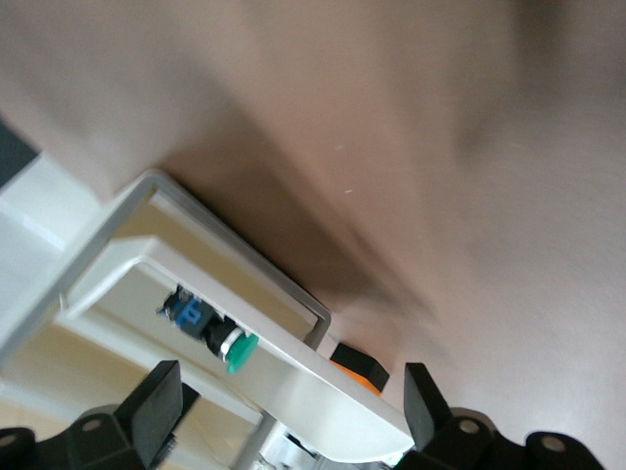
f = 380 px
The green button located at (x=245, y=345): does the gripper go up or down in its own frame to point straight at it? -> down
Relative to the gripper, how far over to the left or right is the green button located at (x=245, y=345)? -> left 4.6 cm
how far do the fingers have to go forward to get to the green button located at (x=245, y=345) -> 13.1 cm
